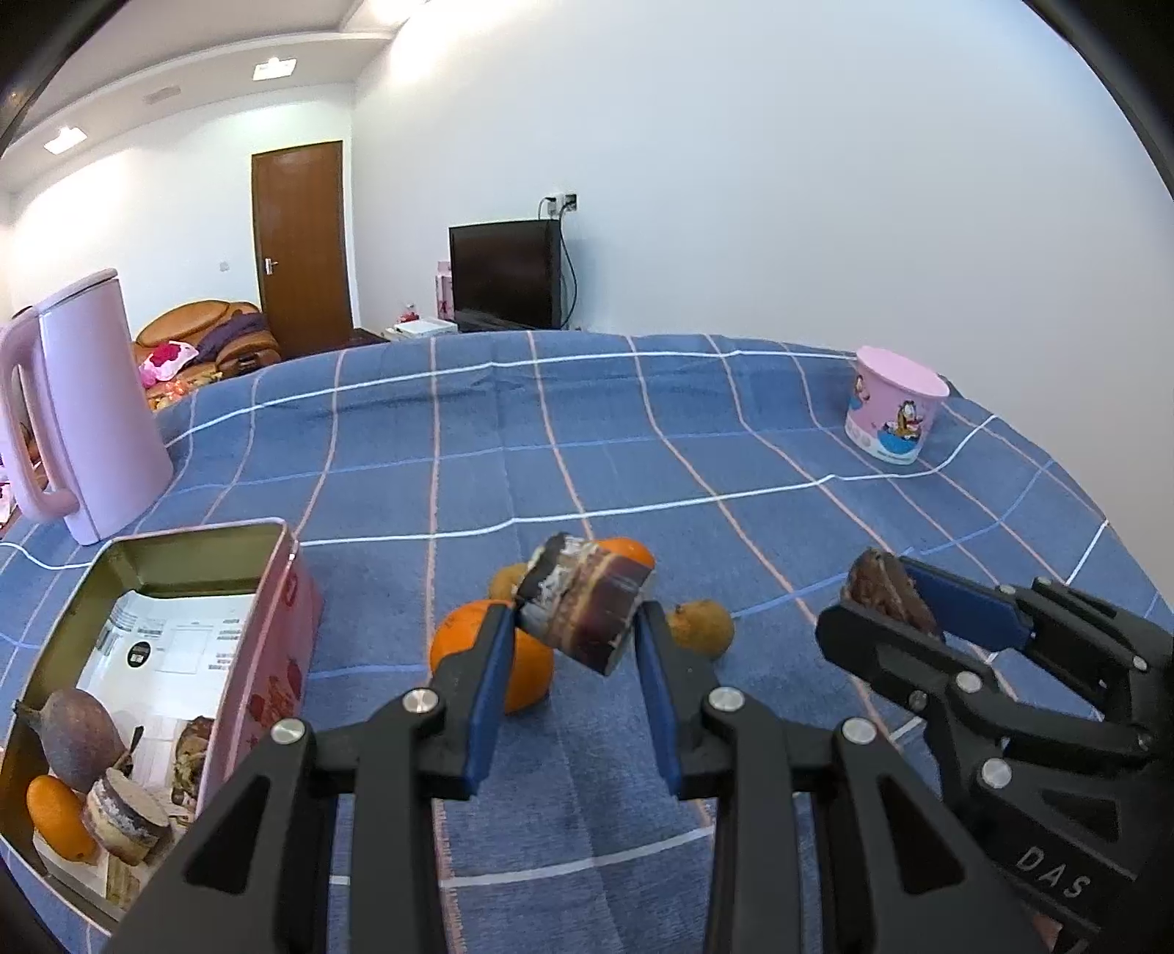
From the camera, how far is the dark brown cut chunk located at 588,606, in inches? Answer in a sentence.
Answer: The estimated depth of the dark brown cut chunk located at 588,606 from the camera is 4 inches.
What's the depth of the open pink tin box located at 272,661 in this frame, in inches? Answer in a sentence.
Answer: Relative to the camera, the open pink tin box located at 272,661 sits at a depth of 5 inches.
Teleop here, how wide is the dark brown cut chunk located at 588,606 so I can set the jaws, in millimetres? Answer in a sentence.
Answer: To grasp the dark brown cut chunk located at 588,606, the gripper must open about 30 millimetres.
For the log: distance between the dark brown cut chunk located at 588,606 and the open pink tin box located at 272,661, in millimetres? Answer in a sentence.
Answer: The estimated distance from the open pink tin box located at 272,661 to the dark brown cut chunk located at 588,606 is 124 millimetres.
